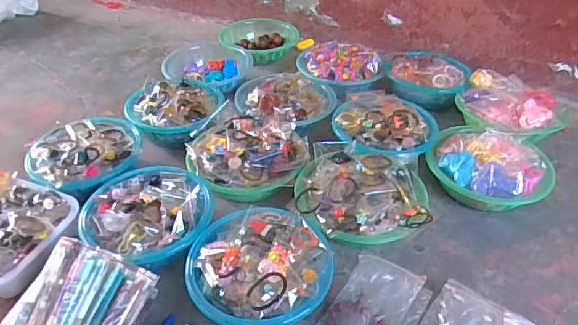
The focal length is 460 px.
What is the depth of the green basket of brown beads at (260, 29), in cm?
143.2
